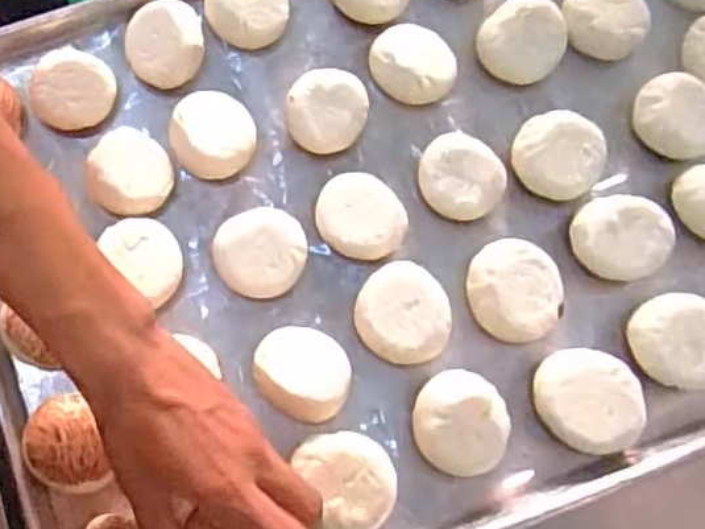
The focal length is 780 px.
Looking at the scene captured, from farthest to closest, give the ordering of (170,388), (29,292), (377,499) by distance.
(377,499), (170,388), (29,292)

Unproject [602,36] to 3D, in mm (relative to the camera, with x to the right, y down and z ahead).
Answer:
(169, -161, 577)

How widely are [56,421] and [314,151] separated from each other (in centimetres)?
23.8

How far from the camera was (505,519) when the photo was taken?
1.637 feet

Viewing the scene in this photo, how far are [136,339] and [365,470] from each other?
162 millimetres

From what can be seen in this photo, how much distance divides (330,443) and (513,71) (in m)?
0.281

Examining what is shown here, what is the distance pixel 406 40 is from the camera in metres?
0.540

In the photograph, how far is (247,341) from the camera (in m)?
0.512

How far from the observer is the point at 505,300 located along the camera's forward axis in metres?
0.508

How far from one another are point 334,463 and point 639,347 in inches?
7.98

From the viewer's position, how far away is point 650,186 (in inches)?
23.12

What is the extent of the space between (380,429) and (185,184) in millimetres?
198

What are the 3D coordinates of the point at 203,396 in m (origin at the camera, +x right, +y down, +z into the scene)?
(-0.077, 0.066, 0.398)

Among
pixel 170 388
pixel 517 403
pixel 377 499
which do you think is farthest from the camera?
pixel 517 403

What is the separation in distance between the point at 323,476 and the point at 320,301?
10.7cm

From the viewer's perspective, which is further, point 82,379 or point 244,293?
point 244,293

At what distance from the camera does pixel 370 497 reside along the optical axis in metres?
0.471

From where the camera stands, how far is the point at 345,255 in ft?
1.687

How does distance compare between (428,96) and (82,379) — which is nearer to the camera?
(82,379)

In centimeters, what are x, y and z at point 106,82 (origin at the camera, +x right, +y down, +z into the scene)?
(-16.2, -11.9, 48.6)

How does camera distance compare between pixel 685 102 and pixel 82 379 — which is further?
pixel 685 102

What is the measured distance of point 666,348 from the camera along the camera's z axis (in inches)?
20.70

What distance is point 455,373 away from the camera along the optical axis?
0.499m
